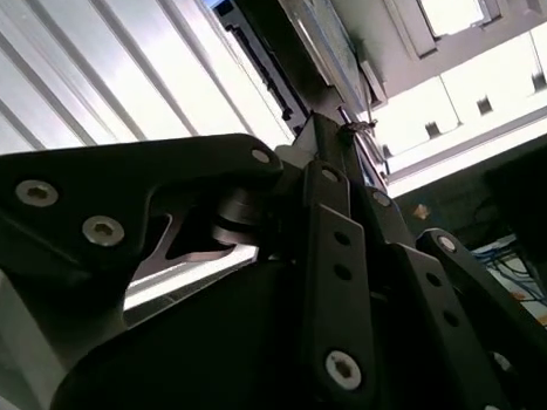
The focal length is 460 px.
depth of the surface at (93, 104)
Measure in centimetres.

It's about 34.8 cm away.

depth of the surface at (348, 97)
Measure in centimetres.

It's about 18.1 cm away.

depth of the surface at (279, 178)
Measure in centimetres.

It's about 11.6 cm away.

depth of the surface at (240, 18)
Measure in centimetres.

It's about 15.5 cm away.

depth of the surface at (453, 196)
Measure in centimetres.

It's about 129.4 cm away.

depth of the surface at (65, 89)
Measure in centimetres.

It's about 34.3 cm away.

